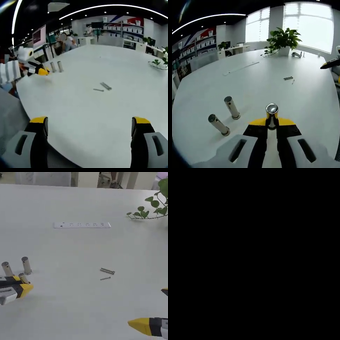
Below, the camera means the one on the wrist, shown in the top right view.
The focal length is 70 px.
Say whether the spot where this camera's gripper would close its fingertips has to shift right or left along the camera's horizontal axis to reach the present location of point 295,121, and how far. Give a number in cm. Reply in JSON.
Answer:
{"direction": "right", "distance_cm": 7.0}

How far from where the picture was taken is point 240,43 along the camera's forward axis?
325.2 centimetres

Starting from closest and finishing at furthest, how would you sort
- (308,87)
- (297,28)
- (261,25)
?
1. (308,87)
2. (297,28)
3. (261,25)

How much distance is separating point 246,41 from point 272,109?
430.0 centimetres

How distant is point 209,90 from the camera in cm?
29.8

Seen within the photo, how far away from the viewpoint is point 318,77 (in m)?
0.328

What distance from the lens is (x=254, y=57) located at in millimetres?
746

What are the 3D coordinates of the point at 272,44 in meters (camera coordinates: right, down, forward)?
(0.172, -0.458, 0.747)

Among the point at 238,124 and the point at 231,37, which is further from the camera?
the point at 231,37

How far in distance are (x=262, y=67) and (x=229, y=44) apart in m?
3.374

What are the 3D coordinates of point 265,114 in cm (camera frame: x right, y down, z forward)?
(2.4, 8.1, 18.3)

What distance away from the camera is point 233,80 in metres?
0.351

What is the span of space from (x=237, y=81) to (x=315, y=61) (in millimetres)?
920

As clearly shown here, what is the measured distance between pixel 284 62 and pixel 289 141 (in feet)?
1.951

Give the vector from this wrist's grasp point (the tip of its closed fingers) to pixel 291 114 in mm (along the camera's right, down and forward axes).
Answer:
(65, 22, 59)

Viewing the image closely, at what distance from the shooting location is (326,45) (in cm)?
119.5

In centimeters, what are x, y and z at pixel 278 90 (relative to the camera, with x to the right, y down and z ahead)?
(8.4, 2.4, 26.3)

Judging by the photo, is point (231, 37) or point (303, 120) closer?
point (303, 120)

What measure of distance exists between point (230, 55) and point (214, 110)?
3.873m

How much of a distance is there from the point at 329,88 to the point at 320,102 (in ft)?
0.483

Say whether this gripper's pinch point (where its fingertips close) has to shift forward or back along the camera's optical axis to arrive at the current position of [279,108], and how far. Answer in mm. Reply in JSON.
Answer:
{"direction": "forward", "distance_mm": 81}

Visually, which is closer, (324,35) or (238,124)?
(238,124)

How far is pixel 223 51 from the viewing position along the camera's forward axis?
2.415m

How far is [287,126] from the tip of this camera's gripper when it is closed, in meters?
0.040

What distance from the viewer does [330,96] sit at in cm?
18.5

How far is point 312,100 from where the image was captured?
19.3 centimetres

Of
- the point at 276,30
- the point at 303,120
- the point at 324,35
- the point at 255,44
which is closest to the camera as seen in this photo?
the point at 303,120
